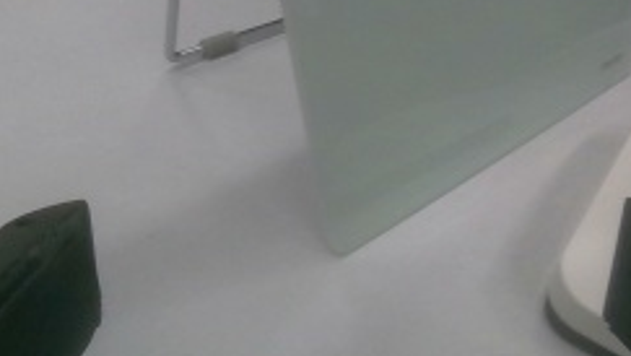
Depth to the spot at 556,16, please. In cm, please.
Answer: It's about 25.4 cm away.
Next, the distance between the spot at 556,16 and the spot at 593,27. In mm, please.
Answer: approx 35 mm
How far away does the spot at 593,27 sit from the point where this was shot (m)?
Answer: It's roughly 0.276 m from the lens.
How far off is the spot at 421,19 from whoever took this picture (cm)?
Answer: I'd estimate 20.1 cm.
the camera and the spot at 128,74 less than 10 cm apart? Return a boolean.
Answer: false
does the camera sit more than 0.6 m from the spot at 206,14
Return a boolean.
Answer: false
